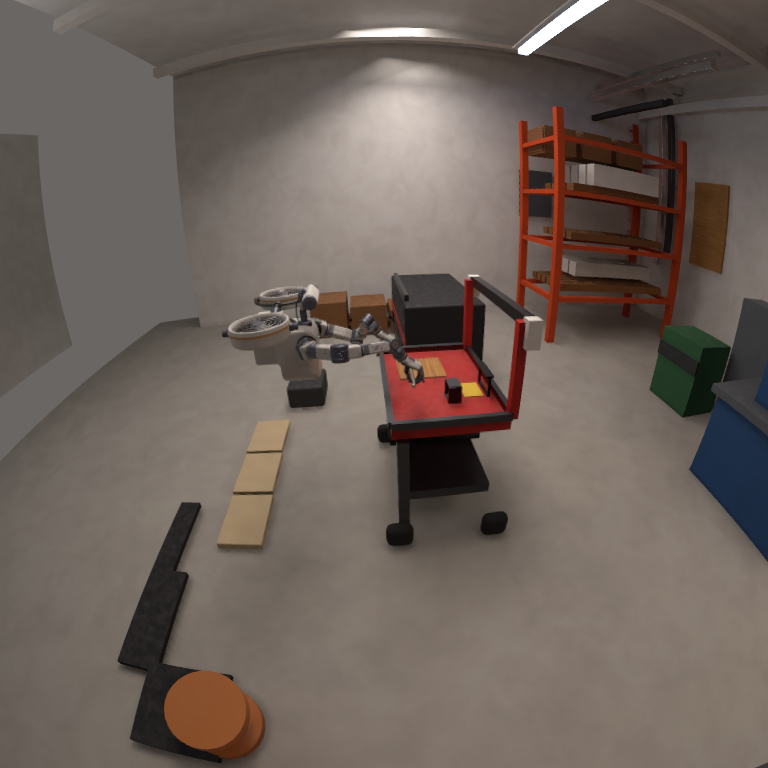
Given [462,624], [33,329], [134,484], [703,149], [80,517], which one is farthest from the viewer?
[33,329]

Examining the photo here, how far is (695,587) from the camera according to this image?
1.457 meters

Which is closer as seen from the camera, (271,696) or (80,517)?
(271,696)

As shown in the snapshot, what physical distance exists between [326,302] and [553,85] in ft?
17.603

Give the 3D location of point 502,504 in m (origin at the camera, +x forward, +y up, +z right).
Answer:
(2.321, -0.784, 0.771)

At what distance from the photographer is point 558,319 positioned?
568.8cm

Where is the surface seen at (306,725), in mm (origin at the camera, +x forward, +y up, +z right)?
(1137, -1447, -328)

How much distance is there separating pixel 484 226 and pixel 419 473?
16.280ft

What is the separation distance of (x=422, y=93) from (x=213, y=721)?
7.006 metres

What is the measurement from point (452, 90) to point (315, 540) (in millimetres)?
6277

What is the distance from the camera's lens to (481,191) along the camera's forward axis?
5483 millimetres

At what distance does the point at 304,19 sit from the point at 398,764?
6724 mm

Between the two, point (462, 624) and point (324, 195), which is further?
point (324, 195)

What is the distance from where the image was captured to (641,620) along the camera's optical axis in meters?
1.396

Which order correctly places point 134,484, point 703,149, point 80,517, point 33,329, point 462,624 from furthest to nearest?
point 33,329, point 703,149, point 134,484, point 80,517, point 462,624

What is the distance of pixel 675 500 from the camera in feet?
6.856

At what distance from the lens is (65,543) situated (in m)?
1.910

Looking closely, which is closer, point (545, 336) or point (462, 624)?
point (462, 624)

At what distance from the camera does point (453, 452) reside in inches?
91.04

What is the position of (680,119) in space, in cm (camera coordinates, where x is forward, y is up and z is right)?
(393.2, 446.5, 500.6)

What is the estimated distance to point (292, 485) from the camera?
259.1 centimetres

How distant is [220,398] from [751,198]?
746.5cm

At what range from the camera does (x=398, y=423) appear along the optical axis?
1.765 metres
